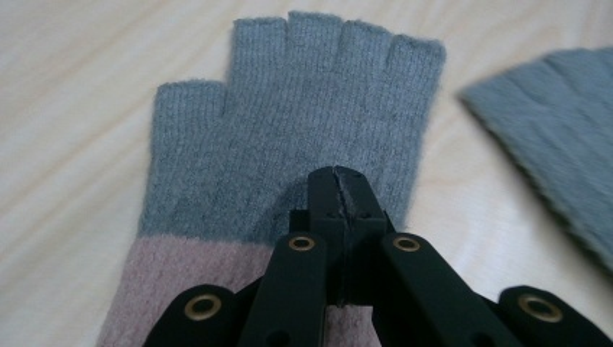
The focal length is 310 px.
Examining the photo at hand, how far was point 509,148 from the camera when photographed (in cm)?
13.4

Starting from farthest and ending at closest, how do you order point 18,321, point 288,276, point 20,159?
point 20,159
point 18,321
point 288,276

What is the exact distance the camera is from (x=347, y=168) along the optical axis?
0.104 meters

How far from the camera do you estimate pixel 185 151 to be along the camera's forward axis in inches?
4.12

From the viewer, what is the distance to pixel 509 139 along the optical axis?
13.5 centimetres

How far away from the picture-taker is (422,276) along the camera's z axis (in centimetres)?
6.1

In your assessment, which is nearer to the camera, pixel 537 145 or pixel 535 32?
pixel 537 145

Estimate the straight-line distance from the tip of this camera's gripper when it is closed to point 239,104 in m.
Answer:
0.048

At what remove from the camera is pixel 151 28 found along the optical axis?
0.148 metres

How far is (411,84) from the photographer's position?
0.458 feet

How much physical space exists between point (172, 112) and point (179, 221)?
4.6 cm

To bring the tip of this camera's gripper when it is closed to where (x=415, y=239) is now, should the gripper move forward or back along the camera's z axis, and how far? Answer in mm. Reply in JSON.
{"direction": "back", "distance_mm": 40}

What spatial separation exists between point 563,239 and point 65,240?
184mm

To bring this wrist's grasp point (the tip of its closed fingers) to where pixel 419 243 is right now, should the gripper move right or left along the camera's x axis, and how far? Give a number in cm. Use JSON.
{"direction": "right", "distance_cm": 1.7}

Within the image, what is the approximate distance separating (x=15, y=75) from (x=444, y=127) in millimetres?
186

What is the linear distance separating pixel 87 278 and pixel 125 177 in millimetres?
37

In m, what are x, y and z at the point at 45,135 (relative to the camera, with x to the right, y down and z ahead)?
(-0.104, -0.015, 0.124)

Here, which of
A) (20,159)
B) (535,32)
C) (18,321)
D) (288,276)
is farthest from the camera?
(535,32)

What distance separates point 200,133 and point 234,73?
0.111 ft

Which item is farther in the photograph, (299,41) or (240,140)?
(299,41)

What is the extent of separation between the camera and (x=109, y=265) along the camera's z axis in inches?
4.24

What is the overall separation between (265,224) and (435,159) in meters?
0.077

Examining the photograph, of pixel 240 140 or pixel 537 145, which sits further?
pixel 537 145

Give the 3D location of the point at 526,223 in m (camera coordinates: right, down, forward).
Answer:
(0.086, 0.019, 0.122)

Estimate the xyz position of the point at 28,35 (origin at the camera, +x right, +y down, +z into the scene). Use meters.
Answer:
(-0.127, -0.063, 0.143)

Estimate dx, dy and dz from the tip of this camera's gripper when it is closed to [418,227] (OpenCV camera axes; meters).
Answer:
(0.033, 0.013, 0.005)

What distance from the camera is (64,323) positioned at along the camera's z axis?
10.1 centimetres
